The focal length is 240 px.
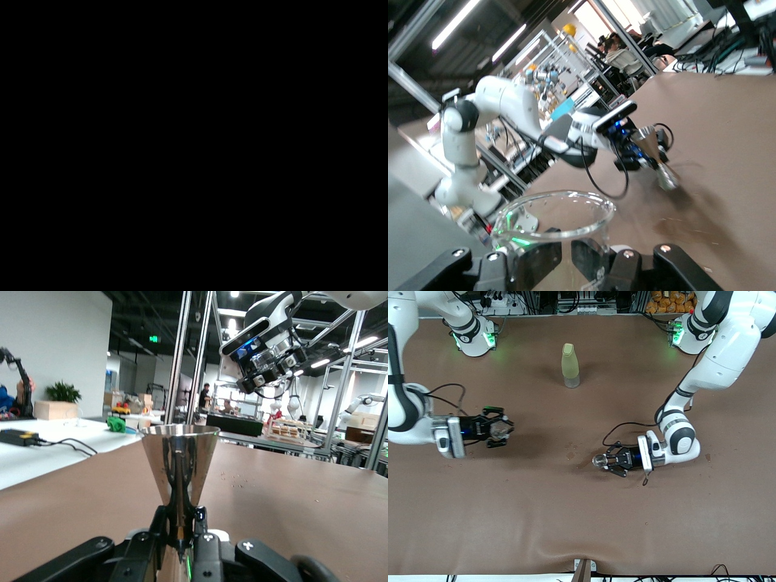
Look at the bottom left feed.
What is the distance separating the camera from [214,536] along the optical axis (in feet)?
0.391

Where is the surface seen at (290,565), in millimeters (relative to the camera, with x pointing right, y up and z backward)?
(40, -53, -97)

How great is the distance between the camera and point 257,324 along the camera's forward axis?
412 mm

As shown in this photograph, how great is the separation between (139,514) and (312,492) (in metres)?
0.545

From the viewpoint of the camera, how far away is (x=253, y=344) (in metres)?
0.427

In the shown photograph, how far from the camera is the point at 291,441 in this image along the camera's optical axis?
213.0 cm

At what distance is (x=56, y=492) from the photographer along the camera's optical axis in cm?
46.6

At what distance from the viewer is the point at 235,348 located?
436 millimetres

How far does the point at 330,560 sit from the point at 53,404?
4.551 feet

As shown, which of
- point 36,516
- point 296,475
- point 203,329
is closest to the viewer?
point 36,516

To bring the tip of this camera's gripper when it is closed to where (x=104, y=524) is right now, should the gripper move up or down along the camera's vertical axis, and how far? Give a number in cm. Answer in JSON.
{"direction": "down", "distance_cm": 7.7}

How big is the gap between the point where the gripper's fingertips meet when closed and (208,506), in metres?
0.366

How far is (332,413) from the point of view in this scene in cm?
187.0

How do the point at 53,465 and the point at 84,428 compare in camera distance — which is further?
the point at 84,428

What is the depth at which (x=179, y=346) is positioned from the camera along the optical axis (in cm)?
133.1

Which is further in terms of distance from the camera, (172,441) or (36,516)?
(36,516)

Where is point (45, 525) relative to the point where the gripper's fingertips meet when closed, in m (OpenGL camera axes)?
(-0.220, -0.069, -0.191)

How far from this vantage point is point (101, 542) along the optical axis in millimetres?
111

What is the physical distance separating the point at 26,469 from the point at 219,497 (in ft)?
1.567

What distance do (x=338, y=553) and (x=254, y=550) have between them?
0.406 metres

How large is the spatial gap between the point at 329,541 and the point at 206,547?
443 mm

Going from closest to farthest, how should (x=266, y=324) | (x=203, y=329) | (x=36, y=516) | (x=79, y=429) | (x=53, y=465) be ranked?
1. (x=36, y=516)
2. (x=266, y=324)
3. (x=53, y=465)
4. (x=79, y=429)
5. (x=203, y=329)

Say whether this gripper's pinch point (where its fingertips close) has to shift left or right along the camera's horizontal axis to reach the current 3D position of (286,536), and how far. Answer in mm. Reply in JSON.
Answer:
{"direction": "right", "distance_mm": 183}

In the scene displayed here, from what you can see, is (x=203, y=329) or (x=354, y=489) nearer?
(x=354, y=489)

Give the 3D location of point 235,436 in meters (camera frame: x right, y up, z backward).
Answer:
(0.337, 0.025, -1.971)

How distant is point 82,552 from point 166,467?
54 millimetres

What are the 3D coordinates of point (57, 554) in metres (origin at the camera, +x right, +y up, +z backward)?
(-0.178, -0.149, -0.301)
